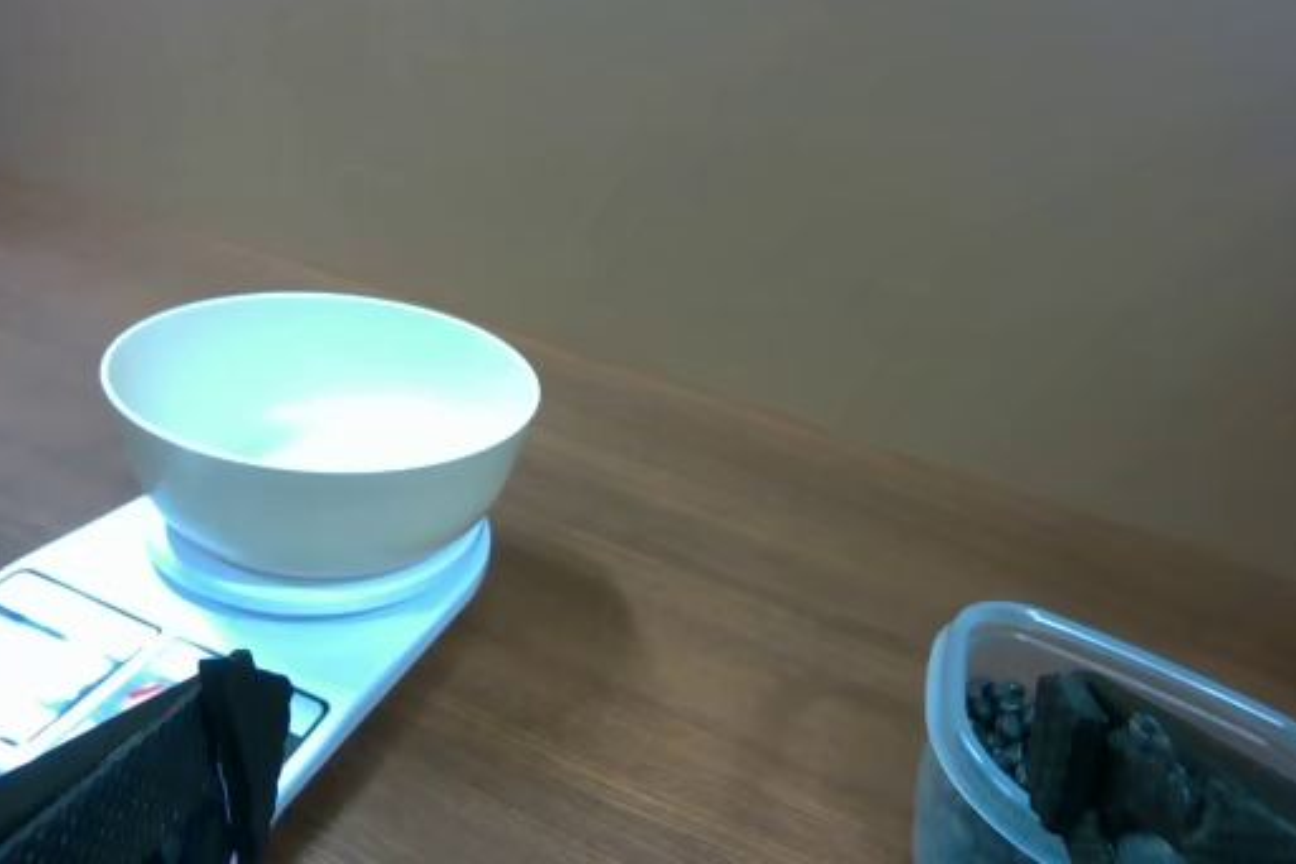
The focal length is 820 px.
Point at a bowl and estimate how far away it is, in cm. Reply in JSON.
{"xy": [327, 410], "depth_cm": 40.3}
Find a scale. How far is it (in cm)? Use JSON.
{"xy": [92, 625], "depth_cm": 29.5}
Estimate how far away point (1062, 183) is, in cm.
52.4
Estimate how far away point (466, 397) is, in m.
0.397
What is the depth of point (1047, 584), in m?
0.500
